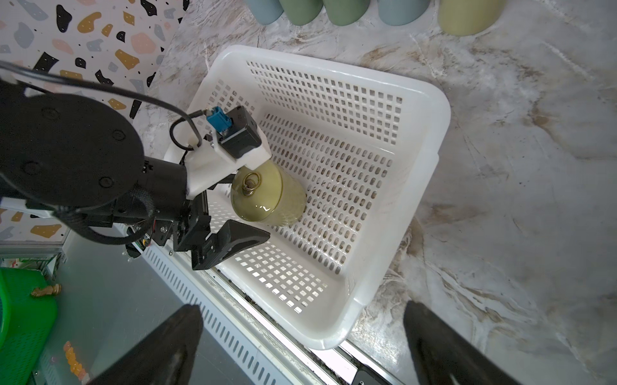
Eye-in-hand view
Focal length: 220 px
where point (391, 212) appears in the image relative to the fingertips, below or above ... above
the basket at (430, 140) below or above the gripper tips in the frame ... above
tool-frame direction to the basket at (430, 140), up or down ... up
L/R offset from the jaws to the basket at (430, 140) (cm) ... 11.5 to the right
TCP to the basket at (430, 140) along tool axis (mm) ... 135
